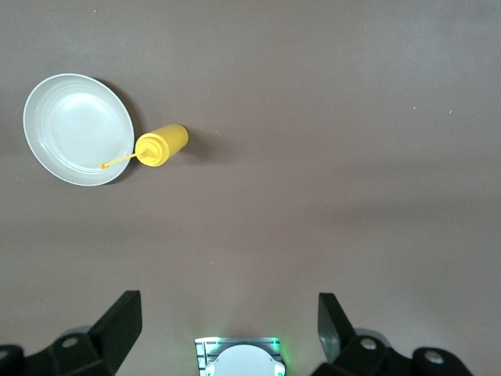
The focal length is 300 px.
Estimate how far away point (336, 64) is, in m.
0.511
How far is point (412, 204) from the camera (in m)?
0.583
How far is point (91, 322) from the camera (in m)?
0.693
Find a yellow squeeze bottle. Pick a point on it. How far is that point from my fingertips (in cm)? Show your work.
Where the fingertips would meet: pixel (232, 299), depth ≈ 16.4 cm
Yellow squeeze bottle: pixel (157, 145), depth ≈ 41.5 cm
Ahead = object depth - fingertip depth = 41.5 - 16.4 = 25.1 cm
Right of the fingertips ≈ -11.9 cm
Down from the fingertips ≈ -12.0 cm
Straight-line distance = √(ahead² + right² + down²) = √(25.1² + (-11.9)² + (-12.0)²) = 30.3 cm
